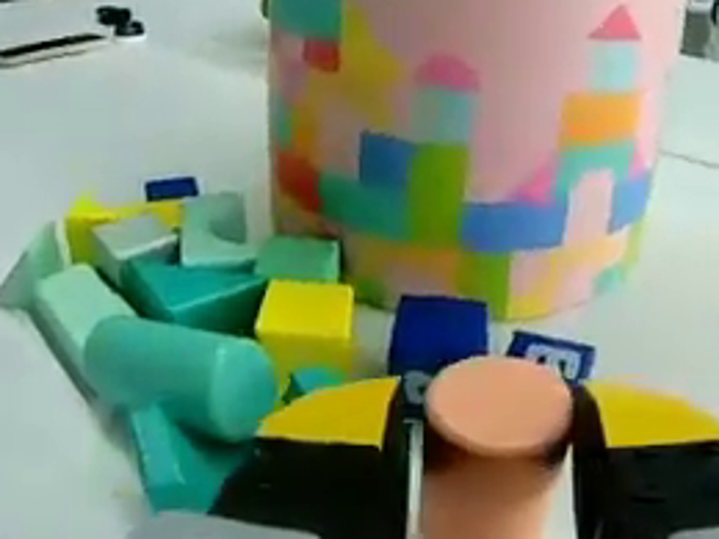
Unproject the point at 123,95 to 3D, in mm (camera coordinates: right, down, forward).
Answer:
(-233, -152, 510)

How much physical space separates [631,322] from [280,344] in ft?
0.478

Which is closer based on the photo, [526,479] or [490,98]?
[526,479]

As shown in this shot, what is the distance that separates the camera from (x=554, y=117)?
18.7 cm

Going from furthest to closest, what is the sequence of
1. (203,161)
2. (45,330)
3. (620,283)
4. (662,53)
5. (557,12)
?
(203,161)
(620,283)
(45,330)
(662,53)
(557,12)

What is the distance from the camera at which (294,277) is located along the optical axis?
20.7 centimetres

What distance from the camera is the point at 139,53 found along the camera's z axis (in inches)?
26.84

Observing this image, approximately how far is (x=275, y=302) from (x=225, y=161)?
21.3 centimetres

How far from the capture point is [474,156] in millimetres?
195

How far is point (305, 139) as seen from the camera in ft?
0.749

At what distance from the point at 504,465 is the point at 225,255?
0.146 meters

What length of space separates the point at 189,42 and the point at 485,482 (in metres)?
0.791

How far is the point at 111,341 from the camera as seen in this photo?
0.172m

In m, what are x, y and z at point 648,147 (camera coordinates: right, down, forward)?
(0.118, -0.047, 0.213)

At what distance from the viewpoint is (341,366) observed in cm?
18.5

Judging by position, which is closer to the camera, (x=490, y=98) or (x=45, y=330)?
(x=490, y=98)

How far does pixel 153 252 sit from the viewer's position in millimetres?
220

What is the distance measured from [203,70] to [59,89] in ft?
0.547

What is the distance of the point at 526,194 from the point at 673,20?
0.093m

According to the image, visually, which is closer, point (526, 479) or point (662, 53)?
point (526, 479)

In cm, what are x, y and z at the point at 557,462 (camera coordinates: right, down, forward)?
(3.5, 3.8, 10.2)

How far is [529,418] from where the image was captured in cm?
10.1

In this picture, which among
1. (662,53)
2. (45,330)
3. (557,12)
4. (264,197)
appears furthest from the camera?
(264,197)
